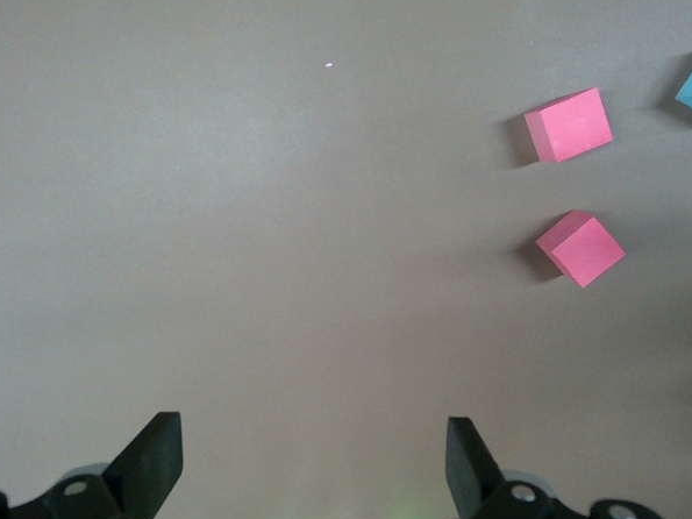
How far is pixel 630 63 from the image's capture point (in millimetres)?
517

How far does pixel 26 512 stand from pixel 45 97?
24.87 inches

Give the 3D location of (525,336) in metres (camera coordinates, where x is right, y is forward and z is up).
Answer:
(0.240, 0.603, -0.104)

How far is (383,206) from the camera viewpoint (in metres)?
0.578

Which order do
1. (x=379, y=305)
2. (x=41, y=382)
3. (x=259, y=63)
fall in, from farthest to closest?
(x=41, y=382) > (x=379, y=305) > (x=259, y=63)

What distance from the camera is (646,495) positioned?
0.641 meters

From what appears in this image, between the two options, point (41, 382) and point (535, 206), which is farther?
point (41, 382)

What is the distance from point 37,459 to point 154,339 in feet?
1.023

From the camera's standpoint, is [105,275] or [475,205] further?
[105,275]

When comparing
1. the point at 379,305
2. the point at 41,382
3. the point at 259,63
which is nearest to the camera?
the point at 259,63

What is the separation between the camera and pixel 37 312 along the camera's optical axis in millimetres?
653

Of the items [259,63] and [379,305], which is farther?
[379,305]

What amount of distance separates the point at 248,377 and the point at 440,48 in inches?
19.79

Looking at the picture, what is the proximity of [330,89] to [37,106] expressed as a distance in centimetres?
38.4

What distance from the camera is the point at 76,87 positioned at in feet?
1.882

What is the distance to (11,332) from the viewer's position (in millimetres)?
665

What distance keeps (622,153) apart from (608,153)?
0.016 m

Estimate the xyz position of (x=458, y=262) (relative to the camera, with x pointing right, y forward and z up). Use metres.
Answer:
(0.146, 0.587, -0.004)

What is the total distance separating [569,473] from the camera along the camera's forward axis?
643 mm

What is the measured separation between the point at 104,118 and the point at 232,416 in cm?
44.9

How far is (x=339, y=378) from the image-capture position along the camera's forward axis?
638 mm

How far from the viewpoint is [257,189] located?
0.585 metres

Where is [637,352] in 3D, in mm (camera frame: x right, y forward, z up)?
(388, 595, -123)
